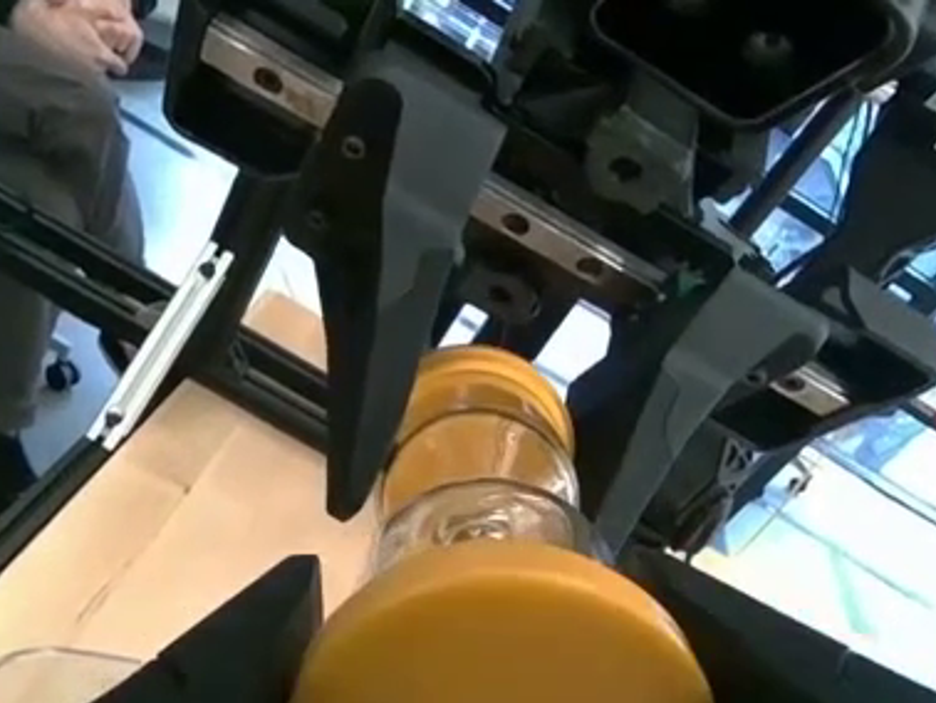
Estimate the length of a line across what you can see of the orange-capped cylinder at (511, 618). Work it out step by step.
Physical size: about 3.2 cm
Opposite edges: (328, 618), (669, 618)
Apparent size = 669 - 328 = 341 px
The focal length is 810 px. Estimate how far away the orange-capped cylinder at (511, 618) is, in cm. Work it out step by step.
Depth = focal length * physical size / apparent size = 810 * 3.2 / 341 = 7.6 cm
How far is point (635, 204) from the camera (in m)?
0.180
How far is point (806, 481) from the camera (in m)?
3.353
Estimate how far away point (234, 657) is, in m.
0.074
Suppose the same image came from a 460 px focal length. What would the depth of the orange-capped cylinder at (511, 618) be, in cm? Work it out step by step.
Depth = focal length * physical size / apparent size = 460 * 3.2 / 341 = 4.3 cm
